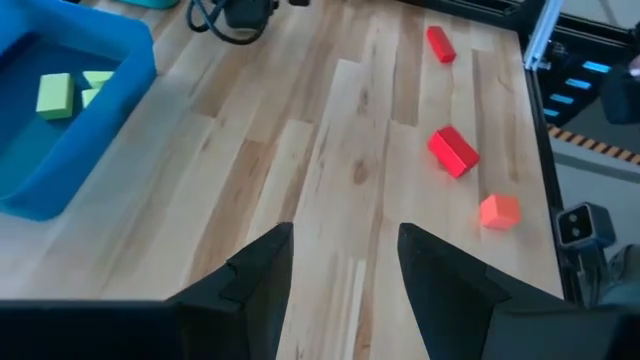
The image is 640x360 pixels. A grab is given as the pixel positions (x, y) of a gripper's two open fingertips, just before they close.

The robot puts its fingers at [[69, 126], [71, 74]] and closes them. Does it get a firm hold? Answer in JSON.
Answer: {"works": true}

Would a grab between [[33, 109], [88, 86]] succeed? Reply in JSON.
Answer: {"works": true}

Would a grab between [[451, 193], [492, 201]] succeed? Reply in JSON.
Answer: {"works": false, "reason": "finger_hits_object"}

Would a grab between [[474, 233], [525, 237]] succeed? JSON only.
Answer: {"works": false, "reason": "slips"}

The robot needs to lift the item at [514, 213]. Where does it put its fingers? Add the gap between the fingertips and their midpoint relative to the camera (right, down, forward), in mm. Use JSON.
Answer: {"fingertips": [[463, 199], [525, 237]], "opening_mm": 84, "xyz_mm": [209, 43, 393]}

